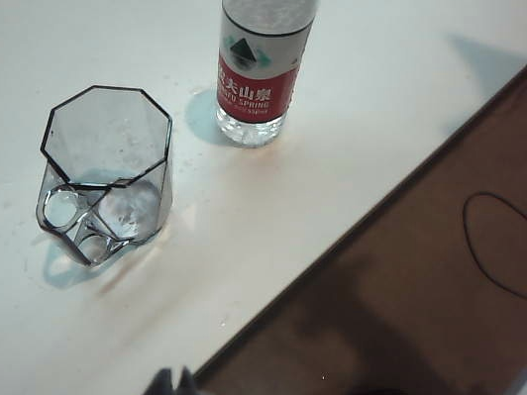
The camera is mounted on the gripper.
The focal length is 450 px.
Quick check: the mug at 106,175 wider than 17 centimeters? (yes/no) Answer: No
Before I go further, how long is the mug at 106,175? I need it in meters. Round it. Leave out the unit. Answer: 0.13
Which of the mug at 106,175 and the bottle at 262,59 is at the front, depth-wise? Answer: bottle
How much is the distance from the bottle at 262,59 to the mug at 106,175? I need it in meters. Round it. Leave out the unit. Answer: 0.16
